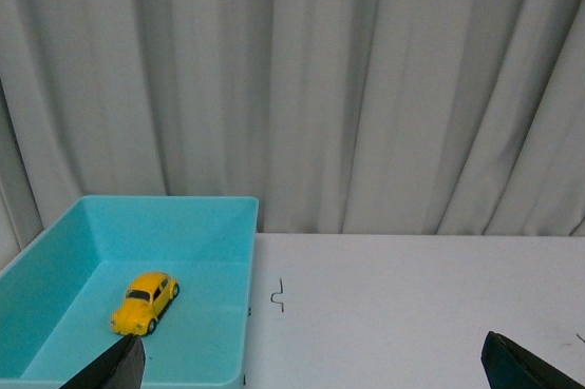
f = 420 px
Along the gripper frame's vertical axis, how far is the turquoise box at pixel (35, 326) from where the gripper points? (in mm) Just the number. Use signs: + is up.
-223
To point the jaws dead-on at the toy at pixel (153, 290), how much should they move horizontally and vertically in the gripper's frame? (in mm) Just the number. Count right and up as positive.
(-136, -205)
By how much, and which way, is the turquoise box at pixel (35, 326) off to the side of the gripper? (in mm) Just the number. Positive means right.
-255
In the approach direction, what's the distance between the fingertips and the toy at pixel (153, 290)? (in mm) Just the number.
305
